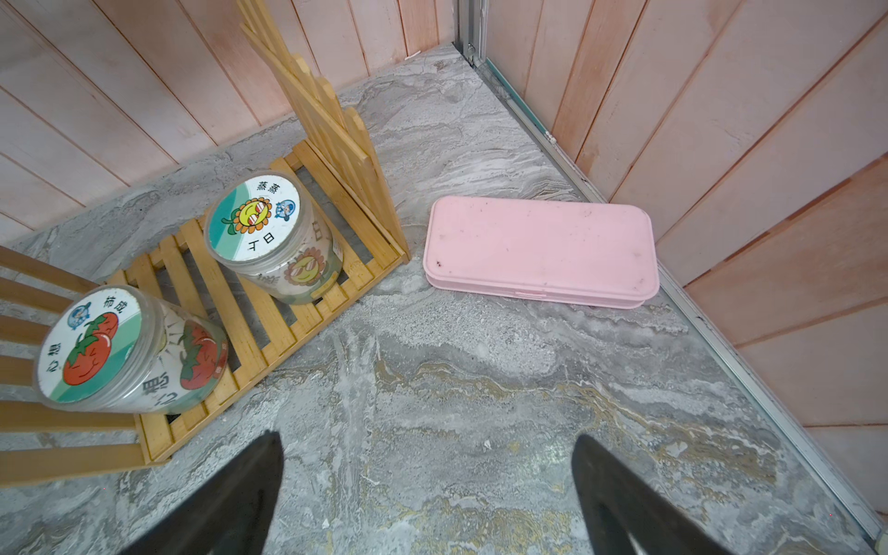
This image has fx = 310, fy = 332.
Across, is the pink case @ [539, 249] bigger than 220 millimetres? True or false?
False
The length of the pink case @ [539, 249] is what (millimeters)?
206 millimetres
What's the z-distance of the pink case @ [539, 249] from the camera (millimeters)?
286 millimetres
